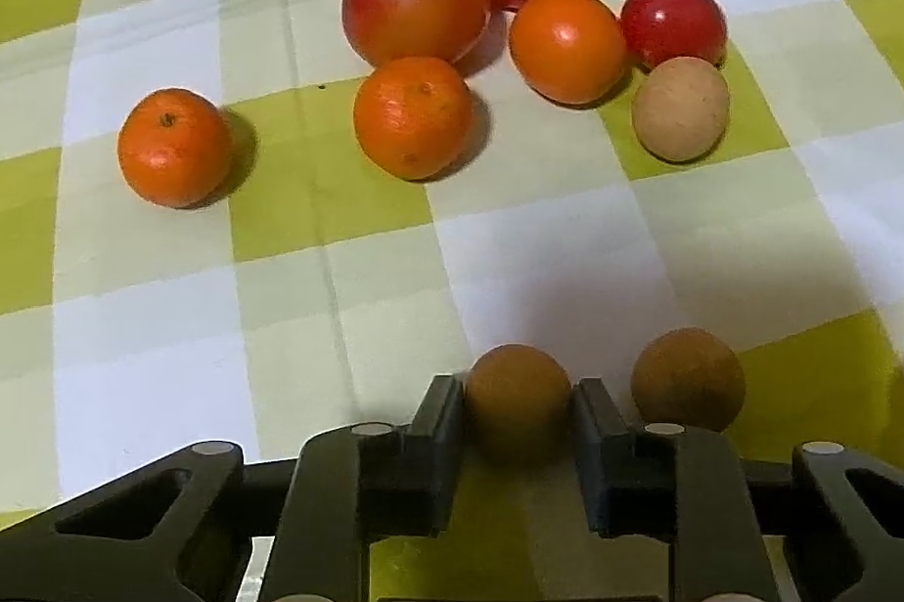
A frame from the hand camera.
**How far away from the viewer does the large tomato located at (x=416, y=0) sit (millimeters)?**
Approx. 191 millimeters.

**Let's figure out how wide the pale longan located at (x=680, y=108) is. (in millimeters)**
Approx. 28 millimeters.

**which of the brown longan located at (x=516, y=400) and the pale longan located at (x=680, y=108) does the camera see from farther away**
The pale longan.

